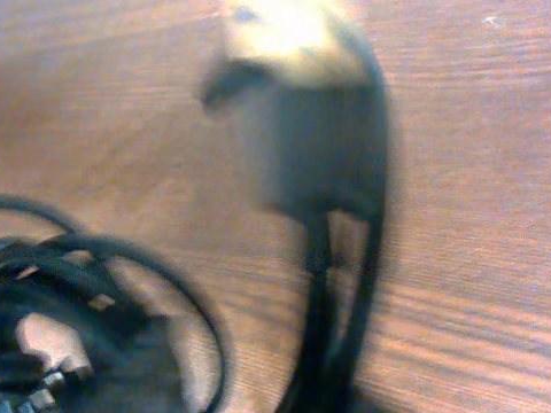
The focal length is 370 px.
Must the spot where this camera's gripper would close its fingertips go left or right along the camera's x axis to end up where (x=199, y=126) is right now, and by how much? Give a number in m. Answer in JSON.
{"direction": "left", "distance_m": 0.056}

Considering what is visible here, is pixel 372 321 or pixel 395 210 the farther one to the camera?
pixel 395 210

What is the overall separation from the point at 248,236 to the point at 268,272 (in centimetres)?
2.9

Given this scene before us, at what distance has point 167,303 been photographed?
0.25 meters

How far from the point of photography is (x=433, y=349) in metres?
0.20

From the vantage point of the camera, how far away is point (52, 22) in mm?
487

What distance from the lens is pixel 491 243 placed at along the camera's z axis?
0.682ft

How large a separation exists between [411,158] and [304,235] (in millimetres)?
82

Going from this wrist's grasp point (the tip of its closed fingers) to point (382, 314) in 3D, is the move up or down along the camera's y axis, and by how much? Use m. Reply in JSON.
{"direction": "down", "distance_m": 0.025}

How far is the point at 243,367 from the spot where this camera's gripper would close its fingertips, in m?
0.14

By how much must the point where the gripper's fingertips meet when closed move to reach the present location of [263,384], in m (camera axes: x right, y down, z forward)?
(0.002, 0.067, 0.118)

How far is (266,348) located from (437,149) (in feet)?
0.52

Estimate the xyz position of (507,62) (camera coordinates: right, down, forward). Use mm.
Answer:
(146, -91, 249)

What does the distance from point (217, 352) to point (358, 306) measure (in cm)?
9.0

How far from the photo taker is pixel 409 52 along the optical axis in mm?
276

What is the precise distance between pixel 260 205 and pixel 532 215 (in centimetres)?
15.5

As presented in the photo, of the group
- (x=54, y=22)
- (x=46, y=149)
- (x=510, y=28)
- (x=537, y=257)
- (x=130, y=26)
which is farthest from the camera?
(x=54, y=22)

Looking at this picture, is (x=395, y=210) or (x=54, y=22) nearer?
(x=395, y=210)

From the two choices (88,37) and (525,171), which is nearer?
(525,171)

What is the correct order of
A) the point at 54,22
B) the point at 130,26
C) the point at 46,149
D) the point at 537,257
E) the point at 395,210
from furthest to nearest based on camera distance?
the point at 54,22 → the point at 130,26 → the point at 46,149 → the point at 395,210 → the point at 537,257

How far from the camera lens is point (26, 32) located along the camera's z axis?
0.50m

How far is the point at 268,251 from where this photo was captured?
246 mm

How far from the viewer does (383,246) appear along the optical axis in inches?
8.84

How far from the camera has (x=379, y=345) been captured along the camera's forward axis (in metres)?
0.20

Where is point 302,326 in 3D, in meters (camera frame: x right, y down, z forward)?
(0.015, 0.070, 0.219)

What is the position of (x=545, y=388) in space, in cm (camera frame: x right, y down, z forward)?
(12.0, 8.1, 17.7)

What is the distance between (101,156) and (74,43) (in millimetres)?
209
